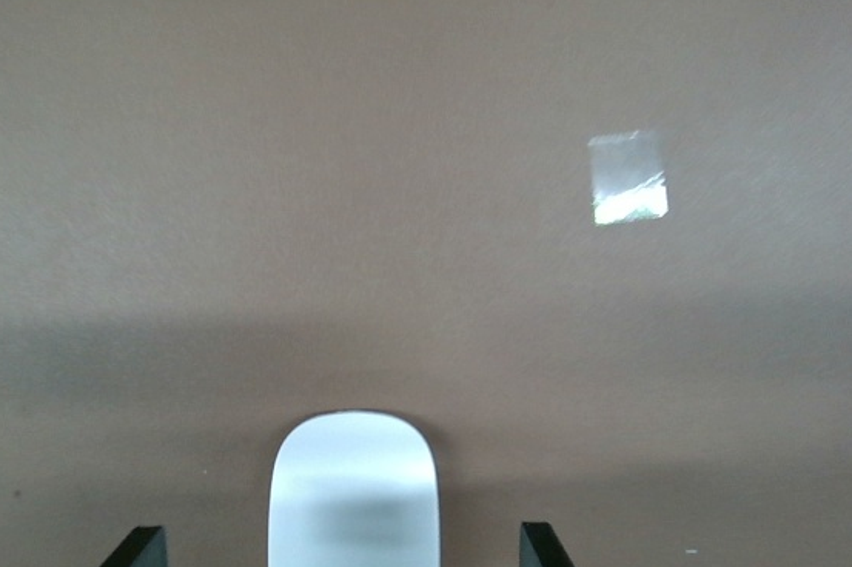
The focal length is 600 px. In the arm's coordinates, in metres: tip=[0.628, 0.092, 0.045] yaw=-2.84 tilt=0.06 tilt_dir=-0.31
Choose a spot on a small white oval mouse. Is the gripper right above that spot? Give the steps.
Small white oval mouse: at (353, 495)
Where the gripper would land: (361, 478)
Gap right in the picture ≈ -0.002 m
Gap up in the picture ≈ -0.006 m
Picture right, in the arm's axes = (cos(yaw), sin(yaw)) = (cos(-2.84), sin(-2.84)) = (-0.955, -0.297)
Picture up, in the arm's axes = (-sin(yaw), cos(yaw)) = (0.297, -0.955)
Move = gap right × picture right + gap up × picture up = -0.002 × (-0.955, -0.297) + (-0.006) × (0.297, -0.955) = (0.000, 0.006) m
Target = tip + move = (0.628, 0.092) + (0.000, 0.006) = (0.628, 0.098) m
Distance to move = √(0.000² + 0.006²) = 0.006 m
Lined up (within 0.02 m)? 0.006 < 0.02, so yes
